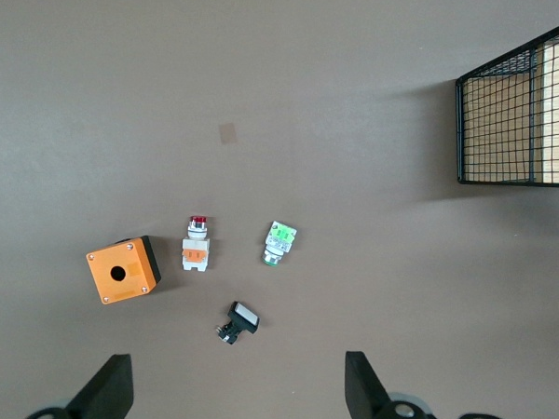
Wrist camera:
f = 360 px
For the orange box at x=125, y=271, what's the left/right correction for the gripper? 18.8 cm to the left
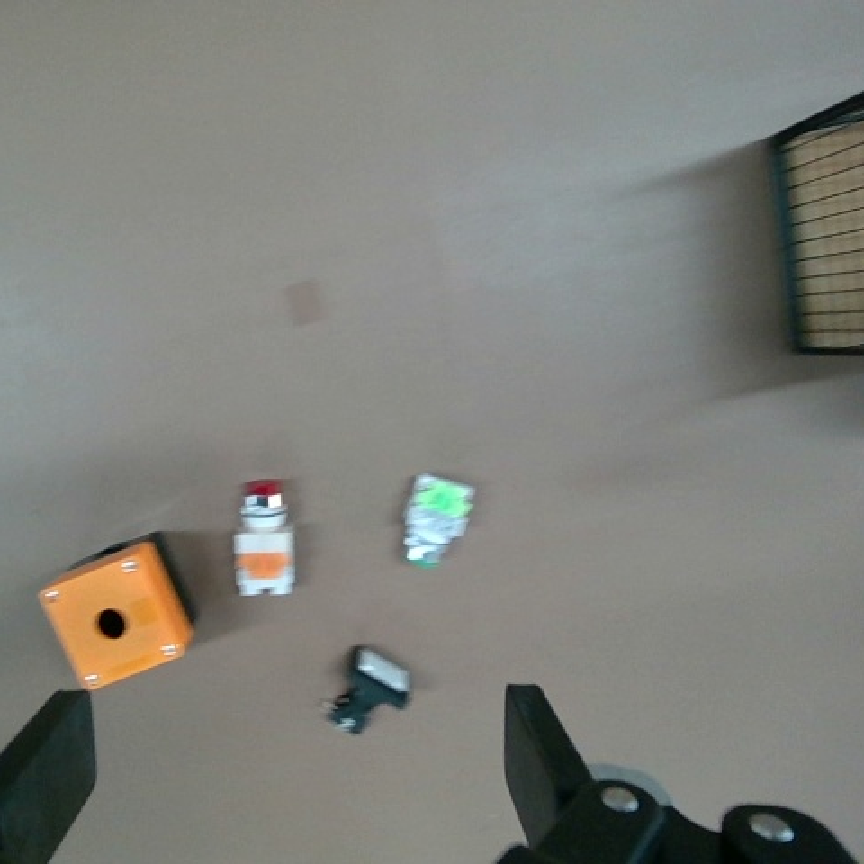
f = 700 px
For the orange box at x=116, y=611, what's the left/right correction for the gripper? 14.9 cm to the left
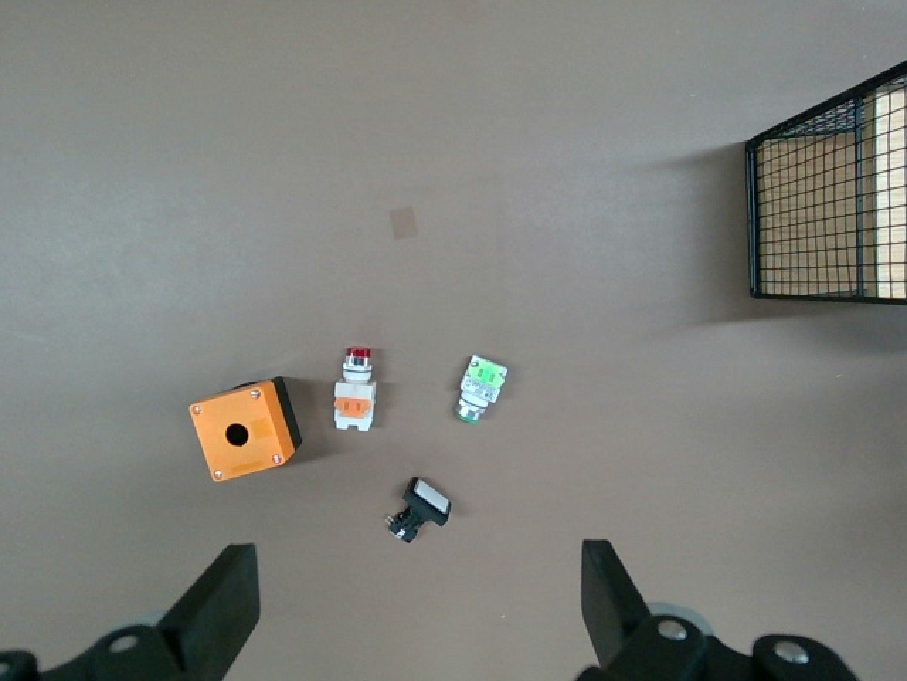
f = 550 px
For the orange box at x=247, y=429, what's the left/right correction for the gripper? 18.9 cm to the left
